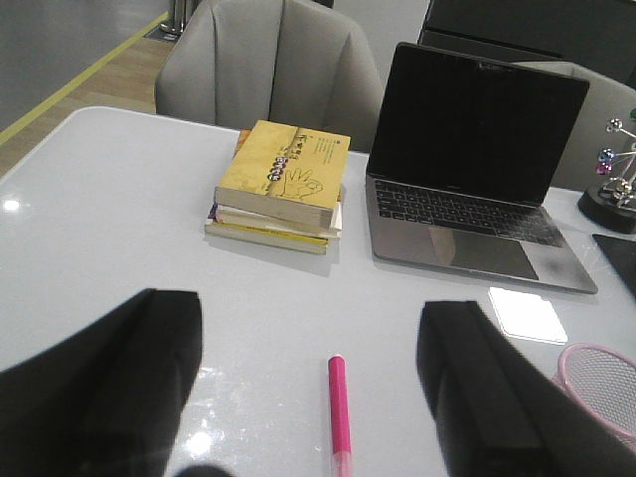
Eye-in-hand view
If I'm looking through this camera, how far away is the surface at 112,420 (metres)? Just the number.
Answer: 0.072
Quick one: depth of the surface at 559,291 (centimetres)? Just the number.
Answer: 64.2
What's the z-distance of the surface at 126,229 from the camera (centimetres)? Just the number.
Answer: 58.2
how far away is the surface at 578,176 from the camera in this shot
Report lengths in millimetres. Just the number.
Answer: 1059
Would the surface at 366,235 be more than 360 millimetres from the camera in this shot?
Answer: yes
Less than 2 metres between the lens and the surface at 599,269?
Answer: yes
